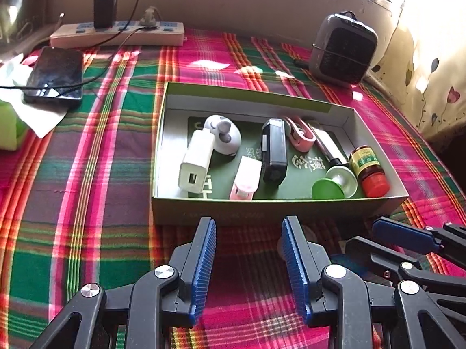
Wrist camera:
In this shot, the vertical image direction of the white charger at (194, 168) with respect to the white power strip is down.
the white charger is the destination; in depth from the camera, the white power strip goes closer
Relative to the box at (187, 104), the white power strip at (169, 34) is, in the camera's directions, 2.7 inches to the left, 6.1 inches up and 4.5 inches forward.
